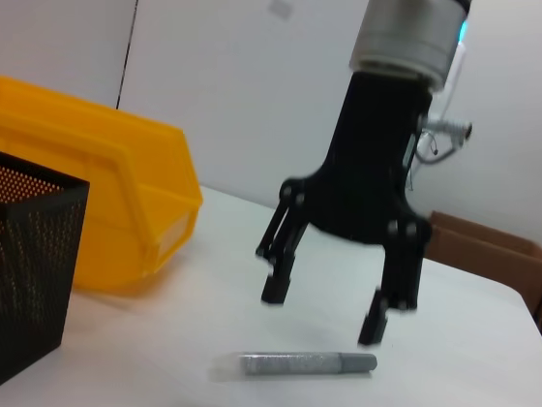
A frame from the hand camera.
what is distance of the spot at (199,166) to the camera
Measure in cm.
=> Somewhere near 85.2 cm.
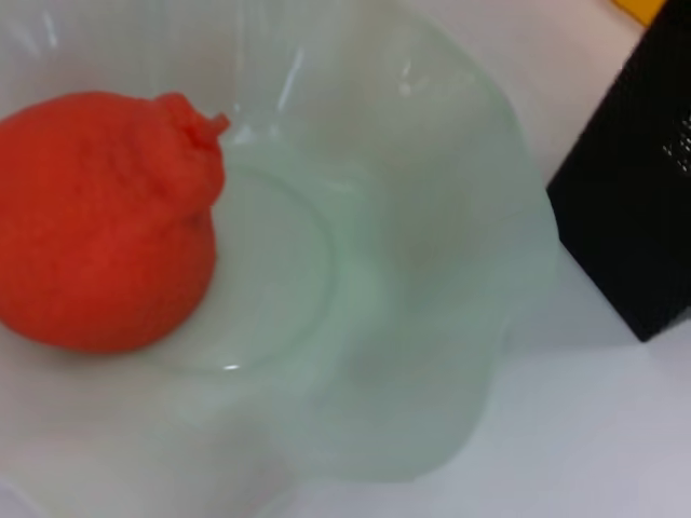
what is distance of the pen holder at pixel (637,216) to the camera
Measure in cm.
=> Somewhere near 22.6 cm.
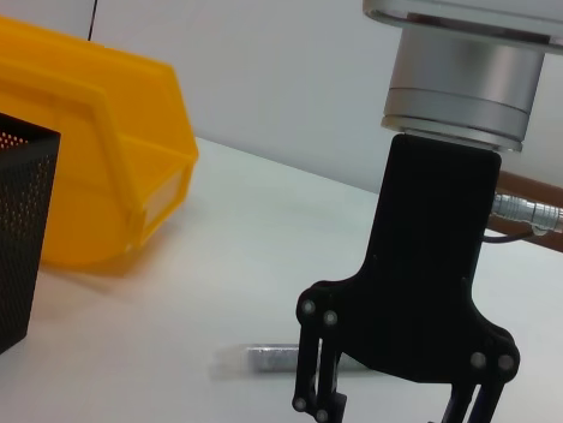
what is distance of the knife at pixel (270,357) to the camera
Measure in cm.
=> Somewhere near 40.0 cm.
